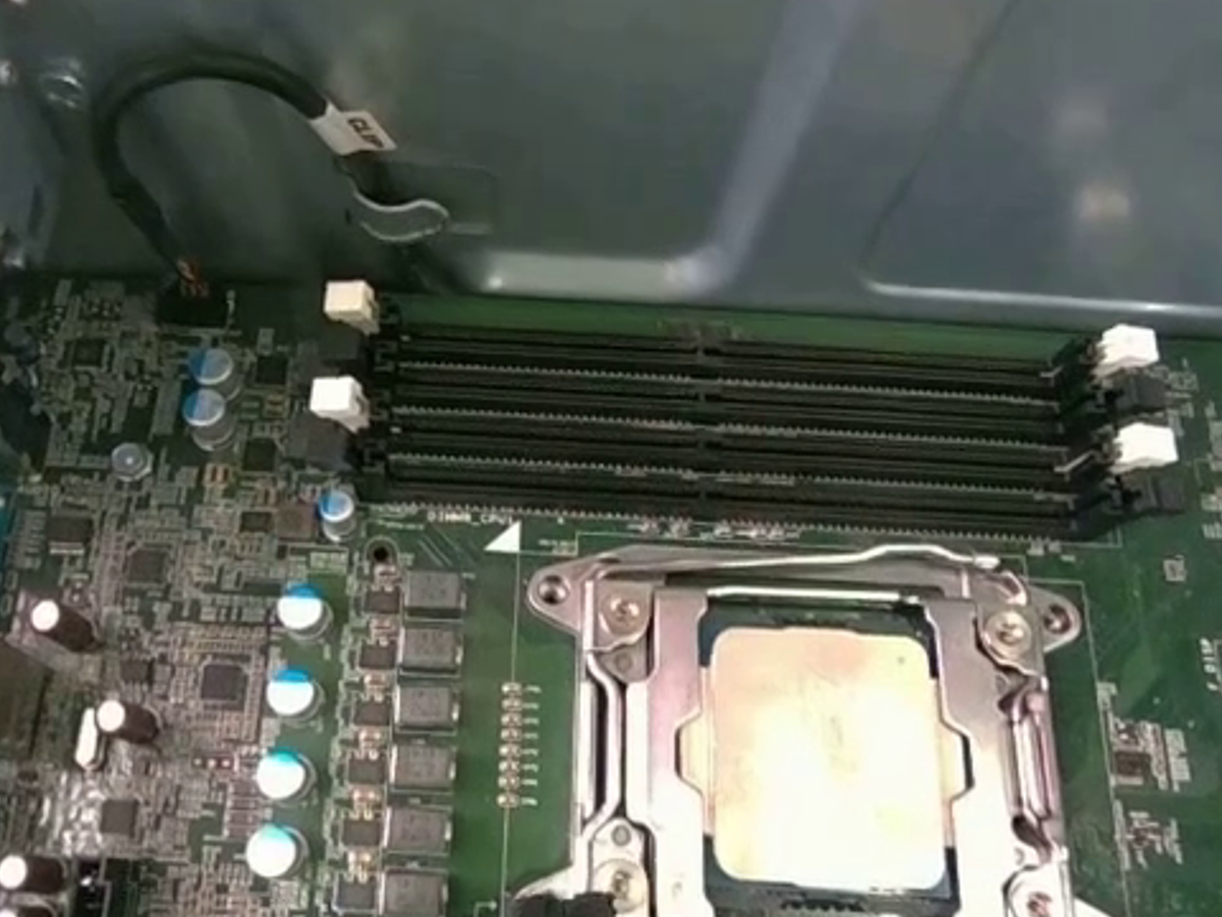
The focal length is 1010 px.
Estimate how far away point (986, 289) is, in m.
0.200
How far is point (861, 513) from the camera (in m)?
0.191
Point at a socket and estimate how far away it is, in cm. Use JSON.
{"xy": [630, 762], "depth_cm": 17.1}
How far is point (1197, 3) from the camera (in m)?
0.136
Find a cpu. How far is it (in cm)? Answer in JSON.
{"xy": [823, 757], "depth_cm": 17.0}
